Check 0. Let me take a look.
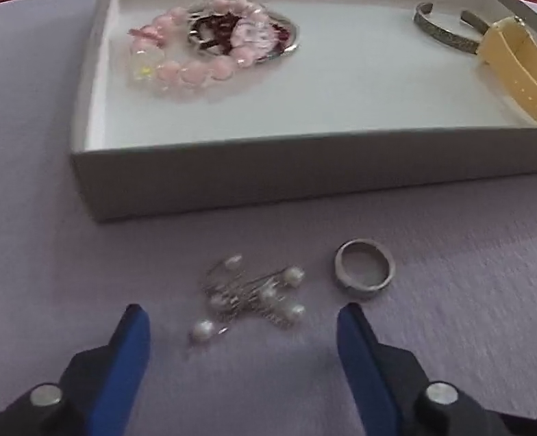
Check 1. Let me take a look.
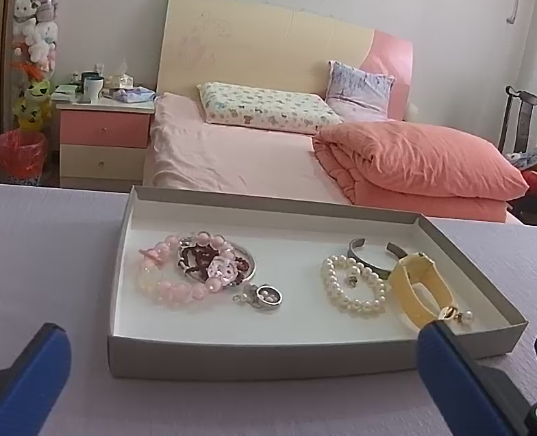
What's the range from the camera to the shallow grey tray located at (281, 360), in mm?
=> 243
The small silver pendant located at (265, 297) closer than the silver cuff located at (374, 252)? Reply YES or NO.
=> YES.
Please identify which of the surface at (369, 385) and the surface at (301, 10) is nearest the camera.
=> surface at (369, 385)
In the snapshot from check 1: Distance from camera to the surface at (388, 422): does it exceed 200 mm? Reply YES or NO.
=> YES.
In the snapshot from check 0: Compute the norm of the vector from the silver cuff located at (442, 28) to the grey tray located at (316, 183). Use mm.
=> 191
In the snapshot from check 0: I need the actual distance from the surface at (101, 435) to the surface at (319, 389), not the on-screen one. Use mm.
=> 68
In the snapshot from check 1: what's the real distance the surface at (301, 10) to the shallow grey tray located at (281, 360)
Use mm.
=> 2271
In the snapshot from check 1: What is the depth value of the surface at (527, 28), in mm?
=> 2560
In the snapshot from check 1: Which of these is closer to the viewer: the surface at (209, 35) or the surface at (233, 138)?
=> surface at (233, 138)
